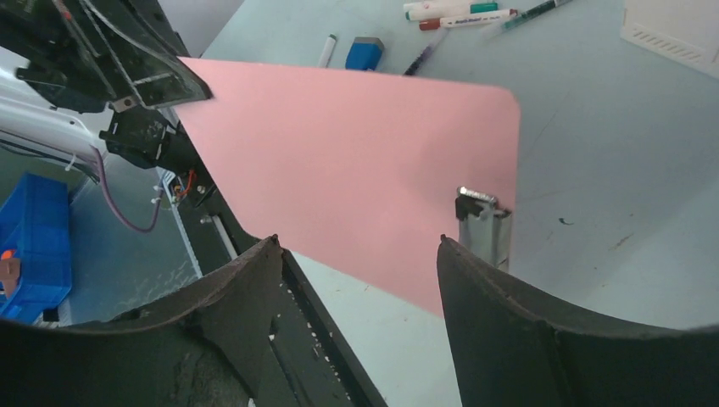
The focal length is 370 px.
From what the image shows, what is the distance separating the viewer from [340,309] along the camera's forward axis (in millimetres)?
431

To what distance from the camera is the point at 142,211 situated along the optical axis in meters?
0.710

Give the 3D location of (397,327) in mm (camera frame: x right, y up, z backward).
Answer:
(37, -132, -390)

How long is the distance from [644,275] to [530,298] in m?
0.289

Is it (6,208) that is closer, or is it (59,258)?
(59,258)

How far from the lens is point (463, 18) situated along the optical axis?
1.472ft

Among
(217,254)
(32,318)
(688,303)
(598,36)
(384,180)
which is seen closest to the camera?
(384,180)

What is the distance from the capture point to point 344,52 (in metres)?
0.550

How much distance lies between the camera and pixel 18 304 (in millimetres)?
708

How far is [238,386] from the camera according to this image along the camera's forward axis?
0.096m

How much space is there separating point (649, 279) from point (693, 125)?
13.8cm

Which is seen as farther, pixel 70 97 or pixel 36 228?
pixel 36 228

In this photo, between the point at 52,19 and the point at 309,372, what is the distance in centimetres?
42.8

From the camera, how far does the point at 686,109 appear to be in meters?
0.315

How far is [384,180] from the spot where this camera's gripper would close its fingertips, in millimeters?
82

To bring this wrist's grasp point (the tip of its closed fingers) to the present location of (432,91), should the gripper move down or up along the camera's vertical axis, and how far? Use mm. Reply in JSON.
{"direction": "up", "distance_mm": 70}

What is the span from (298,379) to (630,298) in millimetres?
348

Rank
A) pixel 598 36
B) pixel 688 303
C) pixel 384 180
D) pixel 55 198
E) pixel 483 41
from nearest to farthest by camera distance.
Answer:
pixel 384 180 < pixel 688 303 < pixel 598 36 < pixel 483 41 < pixel 55 198

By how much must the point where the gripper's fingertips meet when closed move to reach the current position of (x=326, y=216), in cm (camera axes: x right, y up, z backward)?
(-2.6, 0.7, -13.8)

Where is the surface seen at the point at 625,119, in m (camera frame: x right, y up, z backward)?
(0.244, 0.078, -0.336)

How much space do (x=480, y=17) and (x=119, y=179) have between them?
2.581 feet

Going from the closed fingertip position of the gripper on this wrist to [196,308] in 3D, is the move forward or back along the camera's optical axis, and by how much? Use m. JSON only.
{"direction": "back", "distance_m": 0.071}

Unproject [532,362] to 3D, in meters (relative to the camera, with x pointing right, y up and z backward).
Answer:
(0.032, -0.030, -0.068)

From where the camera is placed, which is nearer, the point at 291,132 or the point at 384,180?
the point at 384,180

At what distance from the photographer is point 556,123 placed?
36.6 centimetres

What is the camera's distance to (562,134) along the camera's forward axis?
0.360m

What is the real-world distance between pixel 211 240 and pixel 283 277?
165 millimetres
